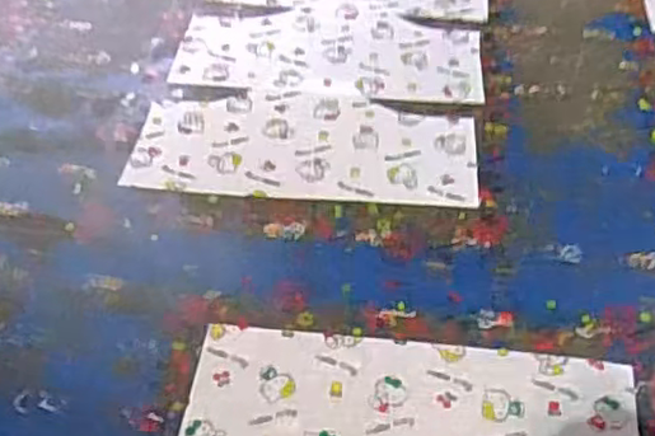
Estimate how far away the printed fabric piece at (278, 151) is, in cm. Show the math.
Edges: (137, 138), (477, 156)
Actual size ≈ 31.2 cm
Size in the image = sqrt((477 - 137)^2 + (156 - 138)^2) = 340 px
Focal length ≈ 800 px
Distance from the camera = focal length * actual size / size in the image = 800 * 31.2 / 340 = 73.4 cm
